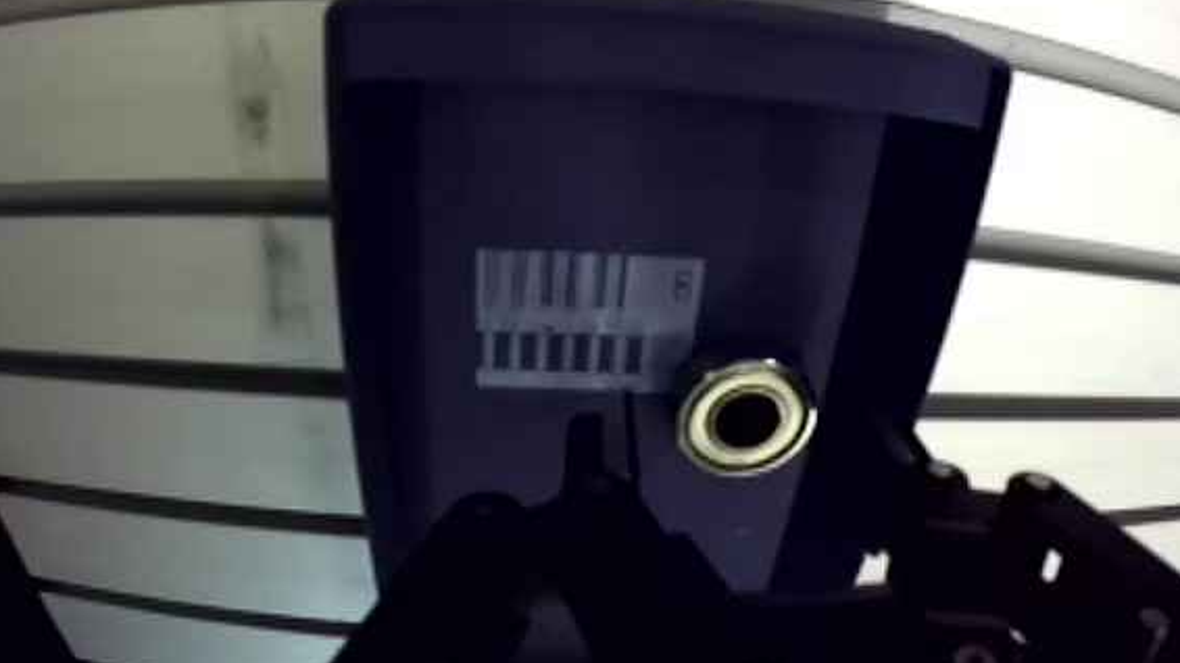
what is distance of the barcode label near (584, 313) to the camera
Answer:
7 inches
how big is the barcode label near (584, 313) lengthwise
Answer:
2 inches
